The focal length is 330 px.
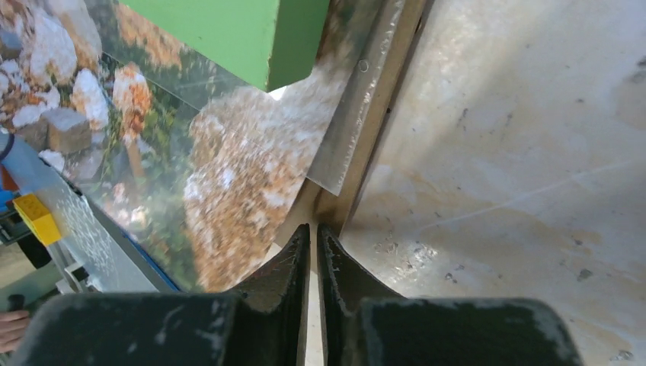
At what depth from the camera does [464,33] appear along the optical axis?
0.270ft

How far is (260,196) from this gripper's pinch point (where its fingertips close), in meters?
0.03

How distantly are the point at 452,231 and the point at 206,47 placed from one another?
97 millimetres

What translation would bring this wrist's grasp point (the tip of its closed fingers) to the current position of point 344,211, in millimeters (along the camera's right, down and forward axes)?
(13, -10, -12)

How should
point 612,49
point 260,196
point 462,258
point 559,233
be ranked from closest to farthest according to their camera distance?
point 612,49 < point 559,233 < point 462,258 < point 260,196

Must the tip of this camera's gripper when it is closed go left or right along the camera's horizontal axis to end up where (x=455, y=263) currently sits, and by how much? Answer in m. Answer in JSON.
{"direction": "right", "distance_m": 0.052}

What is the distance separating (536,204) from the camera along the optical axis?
91 millimetres

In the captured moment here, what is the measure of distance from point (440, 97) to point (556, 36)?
0.03 metres

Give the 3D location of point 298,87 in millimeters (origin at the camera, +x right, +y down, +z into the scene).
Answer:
(-9, -34, 115)

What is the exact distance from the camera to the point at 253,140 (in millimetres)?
139

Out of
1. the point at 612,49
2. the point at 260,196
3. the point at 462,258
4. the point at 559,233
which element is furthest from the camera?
the point at 260,196

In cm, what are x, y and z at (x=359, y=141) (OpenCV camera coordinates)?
(1.3, -1.5, 11.4)

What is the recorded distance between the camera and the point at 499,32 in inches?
3.06

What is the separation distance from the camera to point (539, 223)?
93 mm

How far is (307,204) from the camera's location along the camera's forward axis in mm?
143

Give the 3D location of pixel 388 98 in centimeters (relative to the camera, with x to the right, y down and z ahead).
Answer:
(2.0, -2.7, 10.2)

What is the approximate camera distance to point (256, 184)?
15.0 cm

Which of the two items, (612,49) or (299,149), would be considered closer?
(612,49)

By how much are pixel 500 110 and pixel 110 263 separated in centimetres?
58.3

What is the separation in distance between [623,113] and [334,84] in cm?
7.4

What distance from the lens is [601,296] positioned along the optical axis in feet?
0.30

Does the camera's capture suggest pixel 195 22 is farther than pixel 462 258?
No

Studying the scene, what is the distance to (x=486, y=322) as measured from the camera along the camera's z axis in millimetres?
32

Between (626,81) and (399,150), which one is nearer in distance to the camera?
(626,81)

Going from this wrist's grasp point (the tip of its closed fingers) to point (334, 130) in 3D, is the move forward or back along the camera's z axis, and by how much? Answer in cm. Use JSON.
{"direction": "back", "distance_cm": 3.3}

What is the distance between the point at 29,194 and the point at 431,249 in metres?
0.84

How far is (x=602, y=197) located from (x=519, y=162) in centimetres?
2.0
